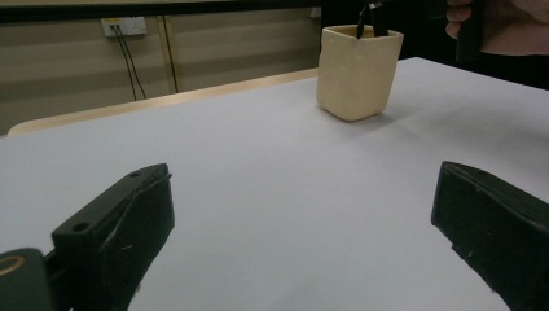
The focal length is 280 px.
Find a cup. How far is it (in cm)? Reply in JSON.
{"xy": [358, 64], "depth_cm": 33.1}
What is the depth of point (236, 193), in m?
0.259
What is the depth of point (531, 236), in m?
0.062
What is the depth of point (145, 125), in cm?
36.6
